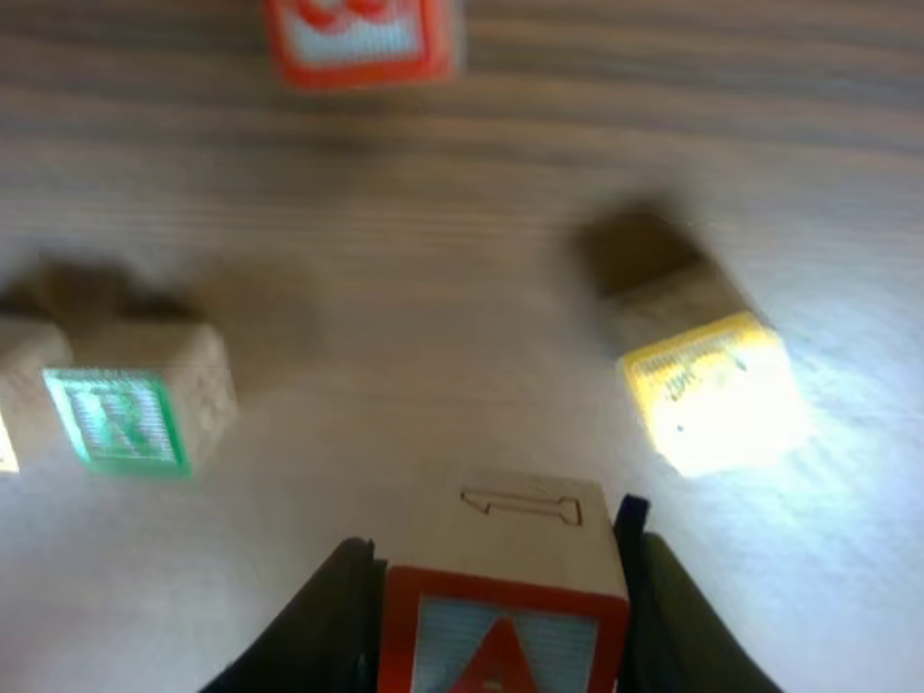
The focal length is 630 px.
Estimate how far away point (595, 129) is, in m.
0.150
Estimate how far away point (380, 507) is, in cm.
21.1
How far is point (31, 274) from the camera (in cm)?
17.8
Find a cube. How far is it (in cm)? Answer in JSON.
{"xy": [505, 590], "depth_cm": 7.8}
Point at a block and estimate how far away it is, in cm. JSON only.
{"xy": [143, 395], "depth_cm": 15.9}
